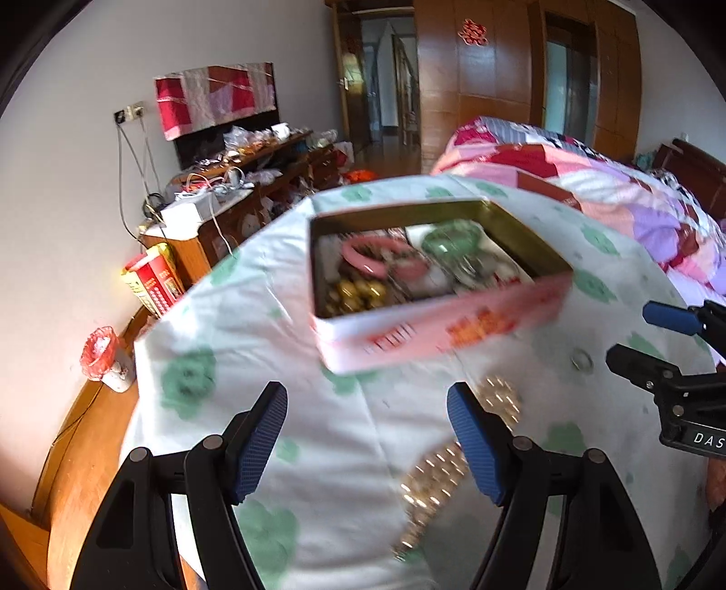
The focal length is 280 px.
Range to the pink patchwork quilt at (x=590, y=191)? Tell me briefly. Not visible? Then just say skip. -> From the viewpoint of this photo, the pink patchwork quilt at (x=590, y=191) is 526 mm away.
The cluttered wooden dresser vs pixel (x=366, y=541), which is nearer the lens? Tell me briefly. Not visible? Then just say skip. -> Checking the cluttered wooden dresser against pixel (x=366, y=541), the one with less depth is pixel (x=366, y=541).
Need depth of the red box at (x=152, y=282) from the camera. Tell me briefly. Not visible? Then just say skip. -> The red box at (x=152, y=282) is at a depth of 927 mm.
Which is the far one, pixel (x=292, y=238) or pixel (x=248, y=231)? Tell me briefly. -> Comparing pixel (x=248, y=231) and pixel (x=292, y=238), the more distant object is pixel (x=248, y=231).
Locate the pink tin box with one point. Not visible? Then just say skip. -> (x=436, y=327)
